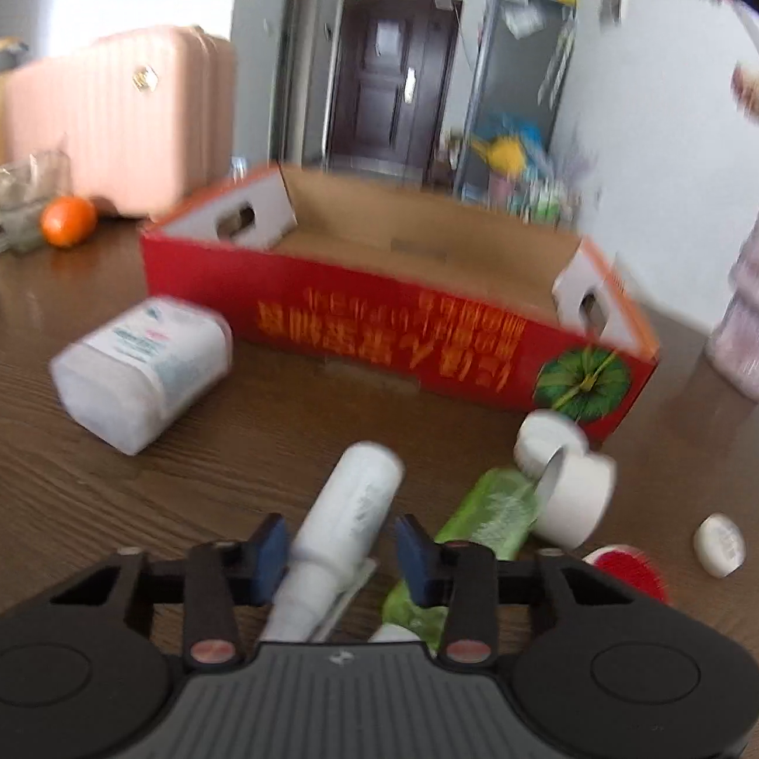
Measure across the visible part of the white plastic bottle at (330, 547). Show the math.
True size ≈ 2.3 cm
Opposite edges: (299, 532), (360, 562)
Apparent size = √((360 - 299)² + (562 - 532)²) = 68 px
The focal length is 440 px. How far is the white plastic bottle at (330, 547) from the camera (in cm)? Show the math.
Distance from the camera = focal length · true size / apparent size = 440 · 2.3 / 68 = 14.9 cm
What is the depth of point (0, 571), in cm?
14.2
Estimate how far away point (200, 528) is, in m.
0.178
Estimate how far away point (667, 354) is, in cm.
35.8
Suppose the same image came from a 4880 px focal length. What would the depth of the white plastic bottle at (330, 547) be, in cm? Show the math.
Distance from the camera = focal length · true size / apparent size = 4880 · 2.3 / 68 = 165.1 cm
